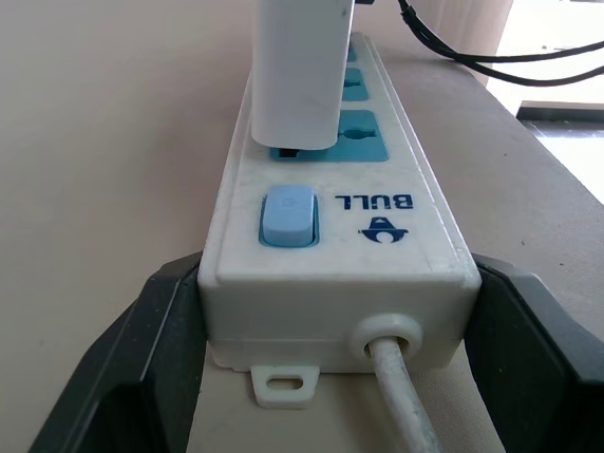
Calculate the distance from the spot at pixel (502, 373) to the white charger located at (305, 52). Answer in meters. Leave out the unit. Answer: 0.075
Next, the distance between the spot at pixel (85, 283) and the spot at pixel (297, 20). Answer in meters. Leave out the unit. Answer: 0.098
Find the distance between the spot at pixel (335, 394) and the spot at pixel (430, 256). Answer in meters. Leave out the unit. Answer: 0.042
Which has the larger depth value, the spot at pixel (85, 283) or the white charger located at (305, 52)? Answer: spot at pixel (85, 283)
